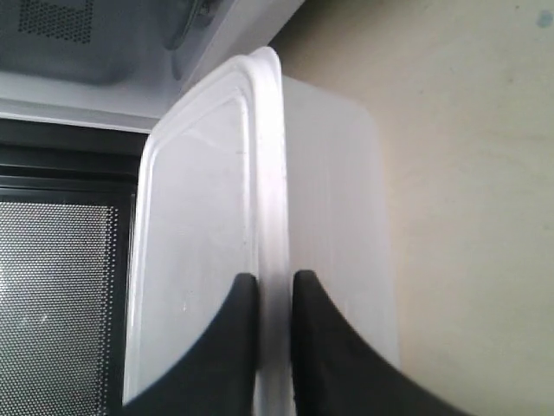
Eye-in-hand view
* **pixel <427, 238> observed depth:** 15.0 centimetres.
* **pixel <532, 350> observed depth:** 11.3 centimetres.
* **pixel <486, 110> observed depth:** 13.2 centimetres.
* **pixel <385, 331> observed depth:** 16.1 centimetres.
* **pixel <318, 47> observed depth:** 23.1 centimetres.
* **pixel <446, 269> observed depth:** 14.2 centimetres.
